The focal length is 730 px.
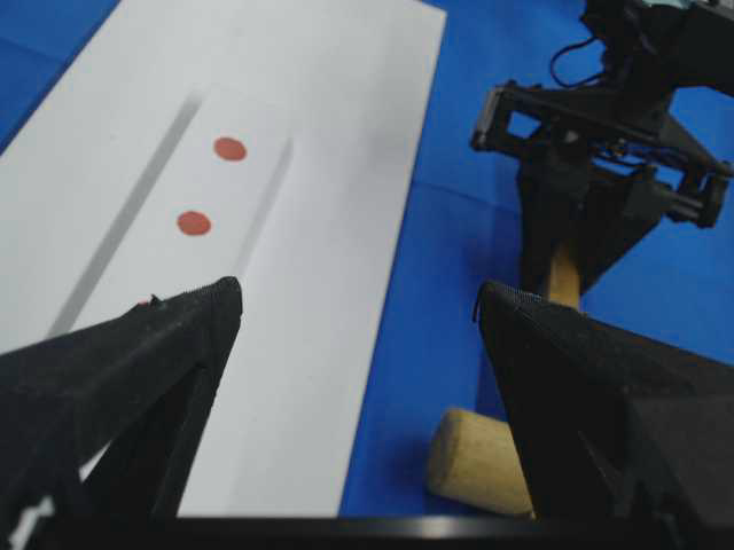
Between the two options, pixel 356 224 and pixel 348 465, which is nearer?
pixel 348 465

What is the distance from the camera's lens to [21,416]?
91 millimetres

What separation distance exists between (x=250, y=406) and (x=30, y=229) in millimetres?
146

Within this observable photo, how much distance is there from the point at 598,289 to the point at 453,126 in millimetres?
156

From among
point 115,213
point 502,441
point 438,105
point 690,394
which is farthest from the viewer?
point 438,105

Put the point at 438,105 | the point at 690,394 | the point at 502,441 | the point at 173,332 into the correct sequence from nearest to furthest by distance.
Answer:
the point at 690,394 → the point at 173,332 → the point at 502,441 → the point at 438,105

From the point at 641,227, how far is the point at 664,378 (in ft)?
1.04

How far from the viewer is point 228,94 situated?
0.45 metres

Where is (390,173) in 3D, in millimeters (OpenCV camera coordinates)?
(24, -64, 476)

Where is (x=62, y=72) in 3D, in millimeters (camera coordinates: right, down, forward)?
(-182, -124, 453)

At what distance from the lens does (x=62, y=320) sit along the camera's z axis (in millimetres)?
347

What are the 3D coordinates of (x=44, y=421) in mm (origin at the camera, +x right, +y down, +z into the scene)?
(-38, 19, 90)

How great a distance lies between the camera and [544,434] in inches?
5.19

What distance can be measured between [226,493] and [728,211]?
44.9 cm

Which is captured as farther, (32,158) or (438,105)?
(438,105)

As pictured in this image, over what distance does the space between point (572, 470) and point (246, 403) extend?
0.24 metres

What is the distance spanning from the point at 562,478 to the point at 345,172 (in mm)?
355

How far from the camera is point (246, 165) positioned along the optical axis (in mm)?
414

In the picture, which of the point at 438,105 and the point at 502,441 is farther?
the point at 438,105

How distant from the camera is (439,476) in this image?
327 millimetres

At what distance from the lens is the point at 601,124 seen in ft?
1.24

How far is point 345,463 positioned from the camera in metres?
0.34

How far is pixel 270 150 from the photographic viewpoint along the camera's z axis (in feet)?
1.40
